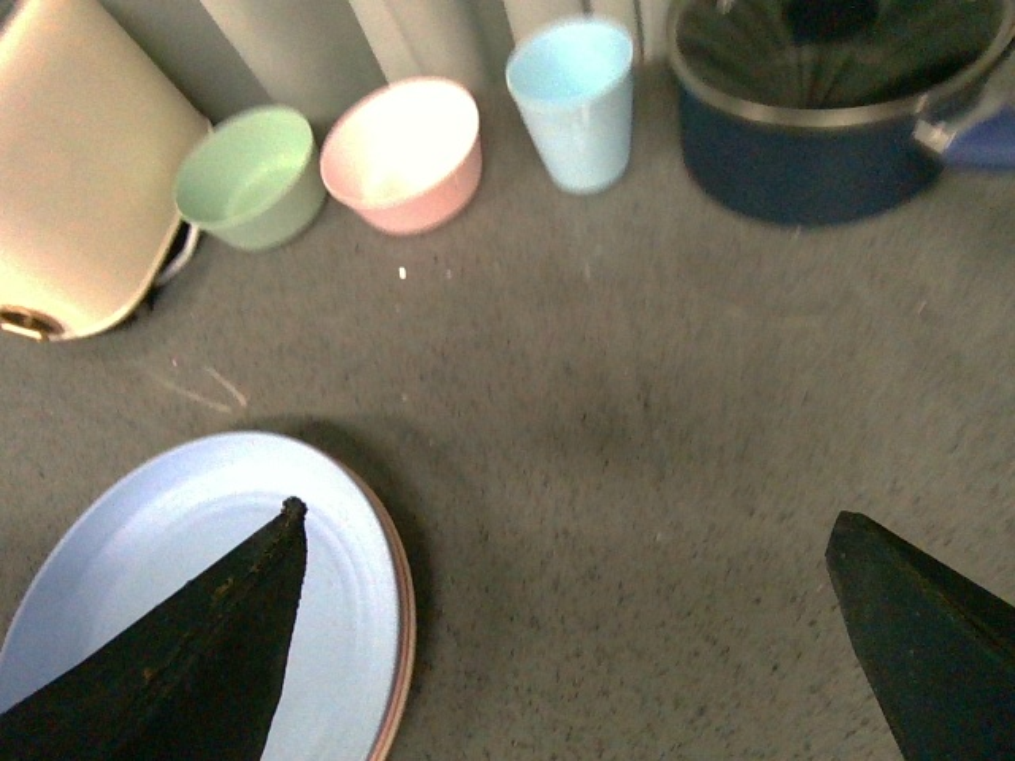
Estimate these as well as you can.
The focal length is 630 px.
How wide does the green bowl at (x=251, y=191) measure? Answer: around 0.111 meters
